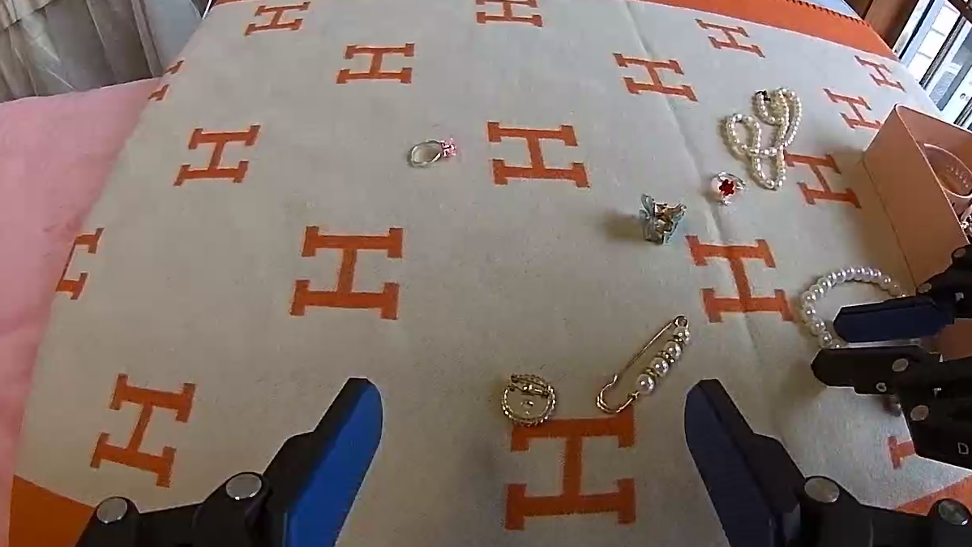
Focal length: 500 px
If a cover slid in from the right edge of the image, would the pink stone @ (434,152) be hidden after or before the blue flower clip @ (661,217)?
after
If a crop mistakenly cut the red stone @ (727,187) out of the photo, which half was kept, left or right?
left
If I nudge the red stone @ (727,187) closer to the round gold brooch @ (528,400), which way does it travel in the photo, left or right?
left
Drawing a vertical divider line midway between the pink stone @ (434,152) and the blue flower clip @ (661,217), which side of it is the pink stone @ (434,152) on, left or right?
left
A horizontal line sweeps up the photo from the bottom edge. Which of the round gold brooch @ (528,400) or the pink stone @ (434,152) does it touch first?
the round gold brooch
